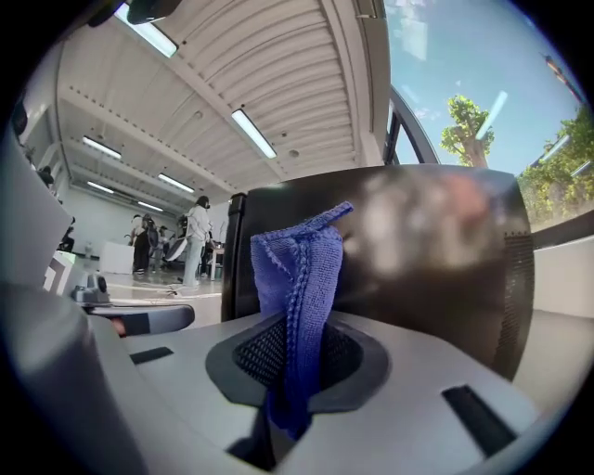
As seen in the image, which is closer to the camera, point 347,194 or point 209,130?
point 347,194

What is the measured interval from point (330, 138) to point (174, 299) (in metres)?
3.664

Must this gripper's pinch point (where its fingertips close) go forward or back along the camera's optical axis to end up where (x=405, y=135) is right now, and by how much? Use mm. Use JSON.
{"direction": "forward", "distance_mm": 1032}

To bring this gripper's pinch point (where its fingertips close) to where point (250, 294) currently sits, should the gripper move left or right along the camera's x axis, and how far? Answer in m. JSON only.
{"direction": "left", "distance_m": 0.045}

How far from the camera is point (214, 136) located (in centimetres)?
235.3

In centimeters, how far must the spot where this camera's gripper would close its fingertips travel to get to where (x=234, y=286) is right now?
8.0

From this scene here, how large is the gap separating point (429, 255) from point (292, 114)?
118.13 inches

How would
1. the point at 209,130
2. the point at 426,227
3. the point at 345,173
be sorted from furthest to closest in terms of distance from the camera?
1. the point at 209,130
2. the point at 345,173
3. the point at 426,227

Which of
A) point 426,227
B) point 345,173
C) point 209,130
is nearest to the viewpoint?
point 426,227

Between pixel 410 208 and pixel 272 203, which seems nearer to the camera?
pixel 410 208

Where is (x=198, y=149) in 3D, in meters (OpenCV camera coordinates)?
(-2.505, -2.182, 2.619)

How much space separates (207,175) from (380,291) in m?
4.799

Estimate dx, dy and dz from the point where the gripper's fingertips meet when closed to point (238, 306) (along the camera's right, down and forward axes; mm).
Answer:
(-61, 19, 28)

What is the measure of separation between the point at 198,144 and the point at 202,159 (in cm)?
53.5

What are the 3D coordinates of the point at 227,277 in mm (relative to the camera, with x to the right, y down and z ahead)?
(-85, 45, 149)

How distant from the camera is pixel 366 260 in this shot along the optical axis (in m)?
0.102

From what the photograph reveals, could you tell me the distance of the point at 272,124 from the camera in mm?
2236

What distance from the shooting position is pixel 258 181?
4157mm

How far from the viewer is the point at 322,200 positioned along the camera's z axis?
0.124 m

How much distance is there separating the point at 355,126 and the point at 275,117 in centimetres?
146.4

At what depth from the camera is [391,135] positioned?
1304 mm

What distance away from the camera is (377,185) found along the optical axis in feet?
0.357

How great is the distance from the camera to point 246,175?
3.848 m

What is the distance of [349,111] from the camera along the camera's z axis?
1.903 m

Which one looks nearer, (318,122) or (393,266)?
(393,266)

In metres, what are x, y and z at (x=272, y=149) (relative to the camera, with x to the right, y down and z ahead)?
(-0.574, -1.797, 2.507)

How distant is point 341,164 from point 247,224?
378.4 centimetres
